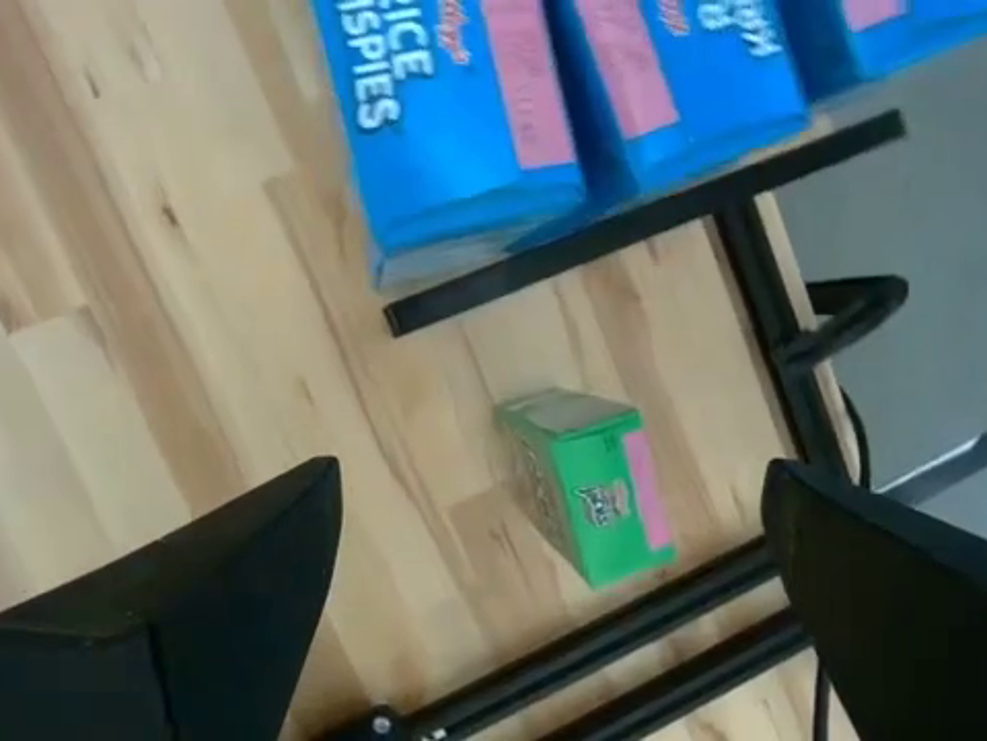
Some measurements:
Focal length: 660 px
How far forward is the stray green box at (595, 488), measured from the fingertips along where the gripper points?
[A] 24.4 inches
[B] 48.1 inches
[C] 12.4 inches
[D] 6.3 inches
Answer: [D]
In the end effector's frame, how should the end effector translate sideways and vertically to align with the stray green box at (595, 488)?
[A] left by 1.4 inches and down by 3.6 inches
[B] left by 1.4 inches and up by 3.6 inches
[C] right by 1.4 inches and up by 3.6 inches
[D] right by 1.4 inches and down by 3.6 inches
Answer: [D]
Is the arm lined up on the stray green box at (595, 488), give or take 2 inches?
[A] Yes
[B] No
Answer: [B]
